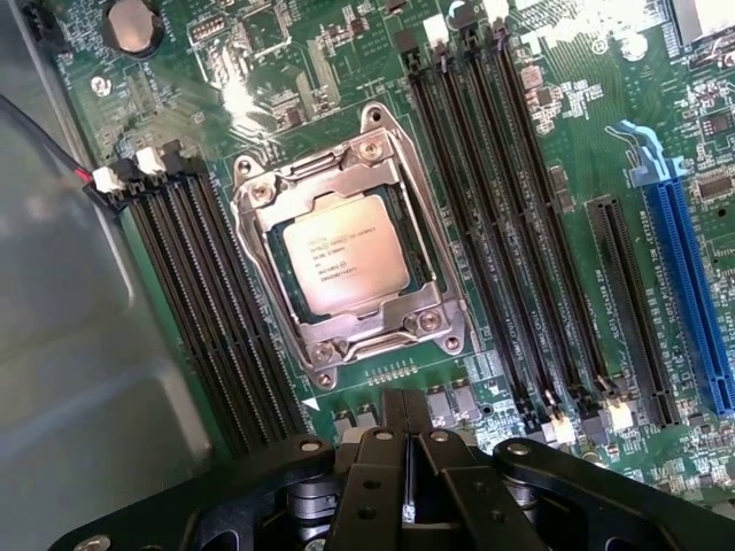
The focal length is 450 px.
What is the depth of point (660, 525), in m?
0.07
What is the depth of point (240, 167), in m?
0.19
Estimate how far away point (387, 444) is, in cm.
10.5
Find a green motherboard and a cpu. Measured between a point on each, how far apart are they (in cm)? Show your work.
Green motherboard: pixel (540, 69), depth ≈ 16.3 cm
Cpu: pixel (342, 254), depth ≈ 17.7 cm
Difference across the image ≈ 9.9 cm
Depth difference = 17.7 − 16.3 = 1.4 cm
Total distance = √(difference across the image² + depth difference²) = √(9.9² + 1.4²) = 10.0 cm
